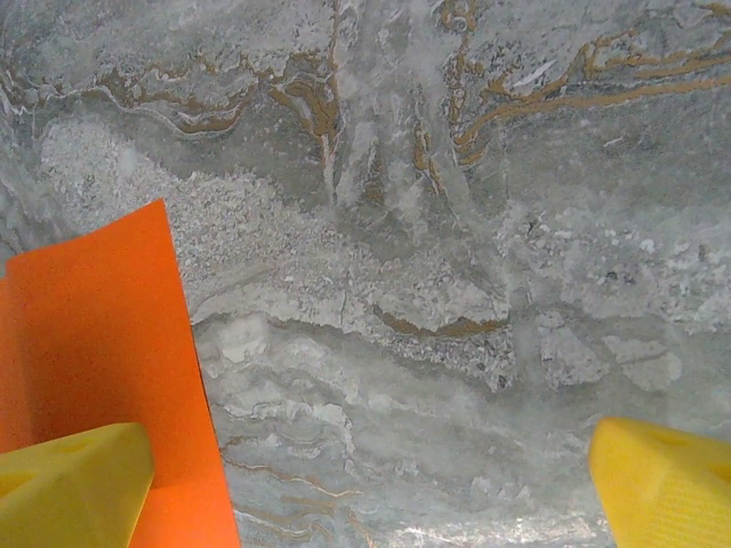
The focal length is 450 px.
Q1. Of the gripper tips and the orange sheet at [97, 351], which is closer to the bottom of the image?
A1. The gripper tips are closer to the bottom edge than the orange sheet at [97, 351].

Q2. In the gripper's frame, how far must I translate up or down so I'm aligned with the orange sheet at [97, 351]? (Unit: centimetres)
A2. It's 4.7 cm down in the gripper's frame.

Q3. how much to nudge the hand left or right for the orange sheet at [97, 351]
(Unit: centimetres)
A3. For the orange sheet: 12.4 cm left.

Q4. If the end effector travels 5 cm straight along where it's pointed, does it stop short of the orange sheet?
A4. yes

